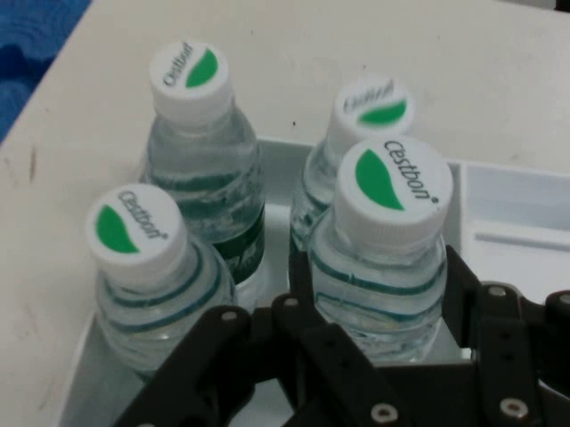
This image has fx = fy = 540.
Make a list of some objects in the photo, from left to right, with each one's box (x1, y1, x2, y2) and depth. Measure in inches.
blue fabric: [0, 0, 90, 142]; 20.7 in
white plastic tray: [57, 141, 570, 427]; 11.9 in

